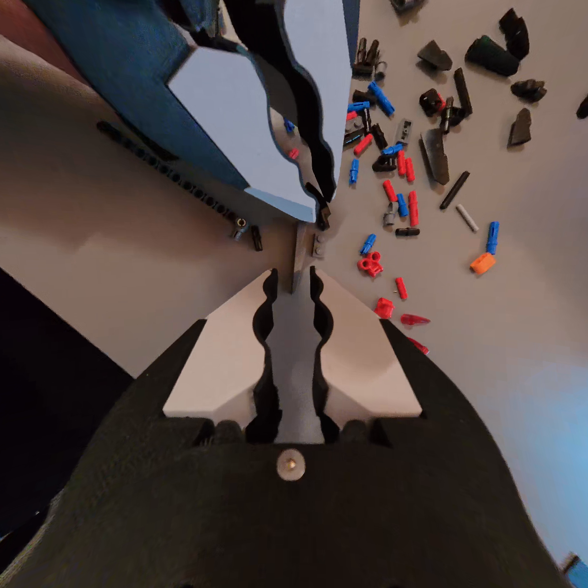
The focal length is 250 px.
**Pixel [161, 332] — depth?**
That's 16.2 centimetres.

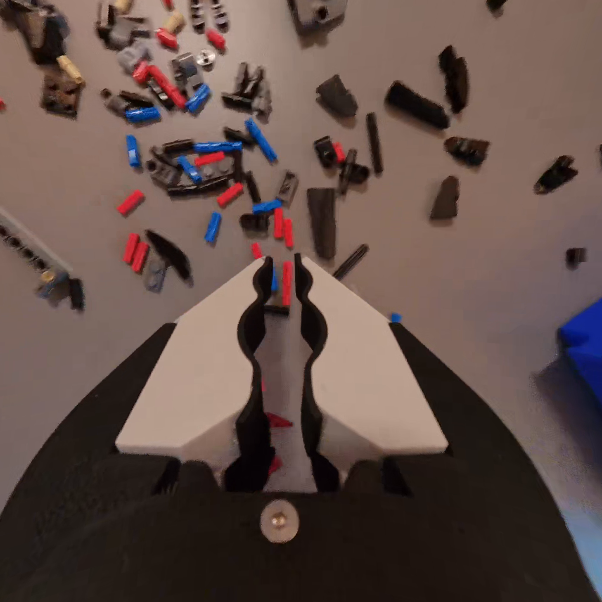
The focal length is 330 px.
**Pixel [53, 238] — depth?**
That's 16.7 centimetres.

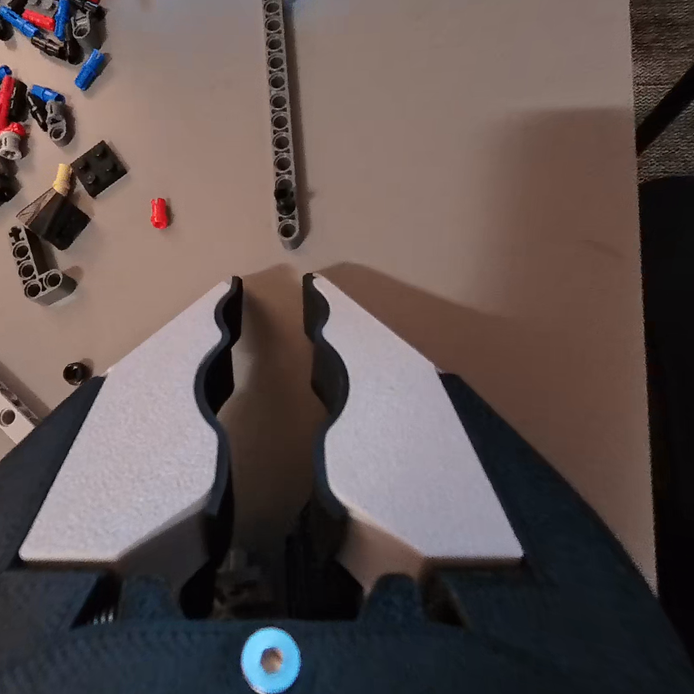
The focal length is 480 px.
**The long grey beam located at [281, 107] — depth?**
That's 16.3 centimetres.

